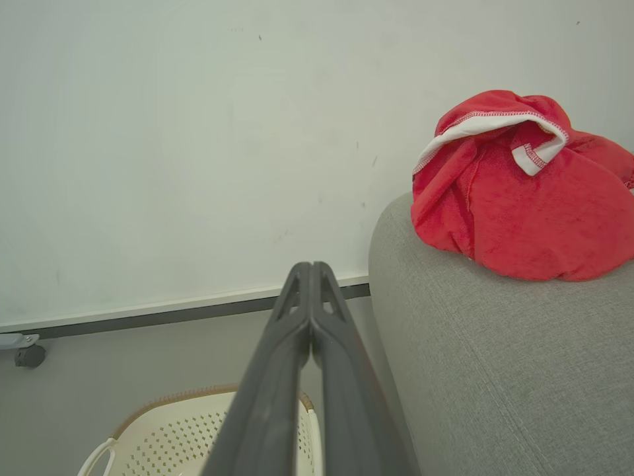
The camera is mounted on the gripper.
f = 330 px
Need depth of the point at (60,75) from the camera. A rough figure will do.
23in
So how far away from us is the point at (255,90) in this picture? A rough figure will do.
24in
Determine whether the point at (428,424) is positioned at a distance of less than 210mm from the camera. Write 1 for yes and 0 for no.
0
